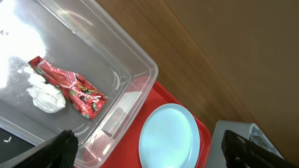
The white tissue at x=47, y=95 right of the gripper?
Options: No | Yes
No
Question for the scene: gripper goes 7 in ahead in its facing direction — is the white tissue at x=47, y=95 still beyond it?
Options: No | Yes
No
Can you tell me the distance from the gripper's fingers to the red wrapper at x=70, y=88?
Options: 4.8 in | 2.8 in | 8.5 in | 15.0 in
8.5 in
